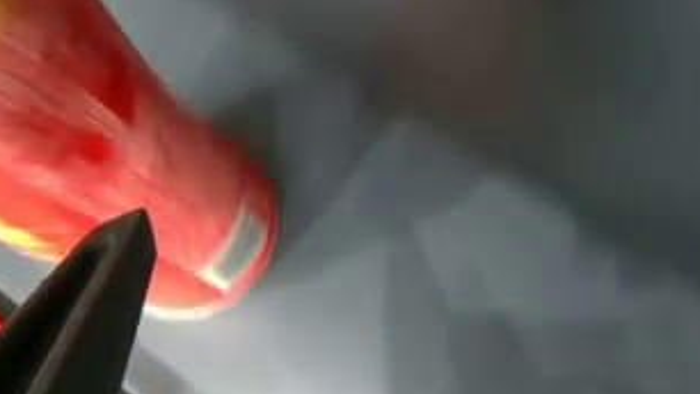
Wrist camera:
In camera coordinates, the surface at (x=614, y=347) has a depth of 25.1 cm.
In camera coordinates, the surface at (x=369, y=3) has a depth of 31.1 cm.
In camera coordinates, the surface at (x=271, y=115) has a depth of 29.8 cm.
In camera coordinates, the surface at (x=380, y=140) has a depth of 29.0 cm.
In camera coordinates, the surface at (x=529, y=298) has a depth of 26.1 cm.
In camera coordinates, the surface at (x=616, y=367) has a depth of 24.8 cm.
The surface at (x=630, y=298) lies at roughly 25.6 cm from the camera.
